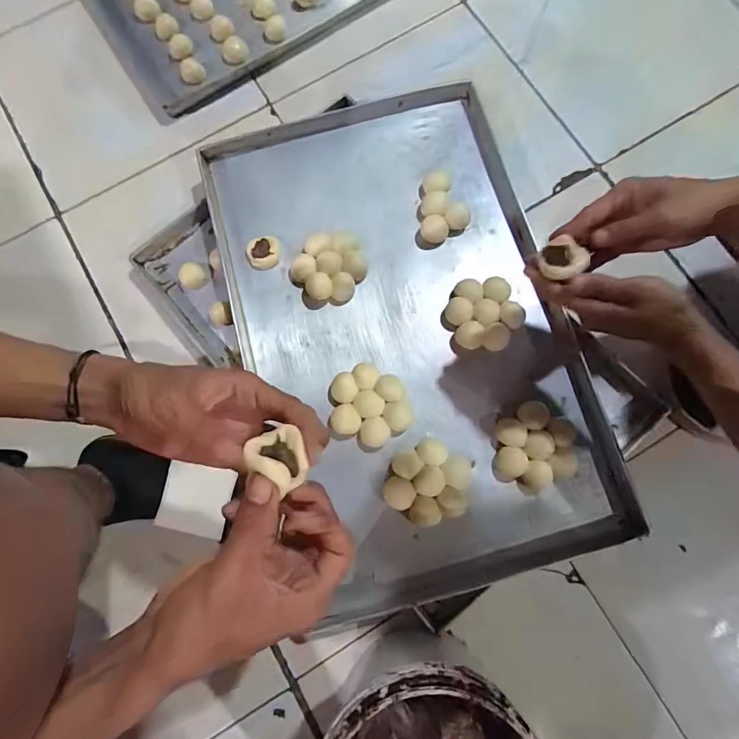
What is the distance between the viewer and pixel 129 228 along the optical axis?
0.676m

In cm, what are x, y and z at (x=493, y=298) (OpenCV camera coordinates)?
(17.6, -10.0, 56.9)

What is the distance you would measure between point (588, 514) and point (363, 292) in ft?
1.413

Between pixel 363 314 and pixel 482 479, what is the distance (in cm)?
28.8

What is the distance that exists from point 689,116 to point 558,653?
898 mm

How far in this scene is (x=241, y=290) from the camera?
1.974 feet

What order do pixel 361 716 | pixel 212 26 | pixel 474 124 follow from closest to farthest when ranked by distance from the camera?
pixel 361 716 → pixel 474 124 → pixel 212 26

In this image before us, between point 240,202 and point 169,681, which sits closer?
point 169,681

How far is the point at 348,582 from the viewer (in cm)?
52.7

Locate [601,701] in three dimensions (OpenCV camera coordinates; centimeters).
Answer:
(31.0, 44.4, 53.7)

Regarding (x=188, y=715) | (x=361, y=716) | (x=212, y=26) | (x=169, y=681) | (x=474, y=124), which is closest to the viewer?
(x=169, y=681)

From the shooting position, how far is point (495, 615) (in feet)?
2.174

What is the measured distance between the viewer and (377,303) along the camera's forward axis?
59.3cm

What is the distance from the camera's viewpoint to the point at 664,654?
1.951 ft

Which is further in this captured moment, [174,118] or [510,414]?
[174,118]

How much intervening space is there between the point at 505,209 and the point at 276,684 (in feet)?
2.477

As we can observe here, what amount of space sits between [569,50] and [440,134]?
0.323 metres

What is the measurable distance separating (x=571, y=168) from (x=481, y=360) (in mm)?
378

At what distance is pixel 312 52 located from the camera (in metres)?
0.704

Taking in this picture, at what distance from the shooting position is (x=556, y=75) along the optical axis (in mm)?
716

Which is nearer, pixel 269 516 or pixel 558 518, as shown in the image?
pixel 269 516

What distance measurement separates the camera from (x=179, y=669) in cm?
22.5

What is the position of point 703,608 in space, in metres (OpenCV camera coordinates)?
(0.533, 0.382, 0.640)
